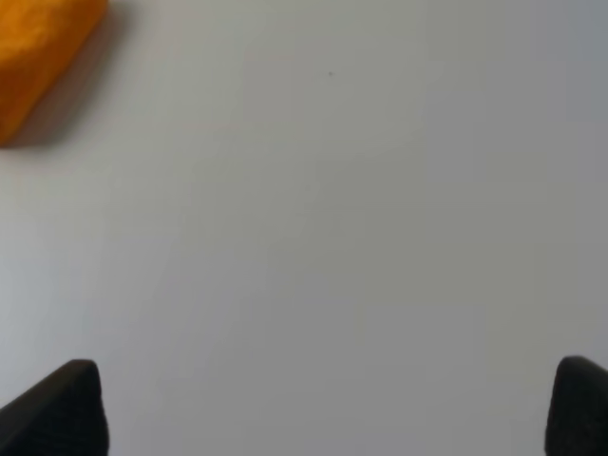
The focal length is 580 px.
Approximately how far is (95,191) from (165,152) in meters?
0.062

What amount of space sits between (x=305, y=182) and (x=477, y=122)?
14.7 centimetres

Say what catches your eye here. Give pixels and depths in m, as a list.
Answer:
- towel [38,48]: 0.485 m

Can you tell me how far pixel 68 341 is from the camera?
0.393m

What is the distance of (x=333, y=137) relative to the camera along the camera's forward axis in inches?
18.27

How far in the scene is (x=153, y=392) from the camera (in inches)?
14.73

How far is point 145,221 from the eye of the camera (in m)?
0.434

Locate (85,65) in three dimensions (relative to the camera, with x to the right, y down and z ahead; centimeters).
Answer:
(-19.4, -14.6, 51.5)

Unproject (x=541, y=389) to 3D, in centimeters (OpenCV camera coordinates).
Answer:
(14.6, 9.9, 36.3)

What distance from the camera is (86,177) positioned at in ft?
1.498

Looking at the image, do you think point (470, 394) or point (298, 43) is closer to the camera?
point (470, 394)

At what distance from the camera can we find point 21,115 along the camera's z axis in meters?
0.482

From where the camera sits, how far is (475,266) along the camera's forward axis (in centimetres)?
40.5

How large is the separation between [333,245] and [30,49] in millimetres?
301

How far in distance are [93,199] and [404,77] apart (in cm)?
27.1

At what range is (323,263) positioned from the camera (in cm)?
41.0

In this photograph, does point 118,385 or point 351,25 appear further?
point 351,25
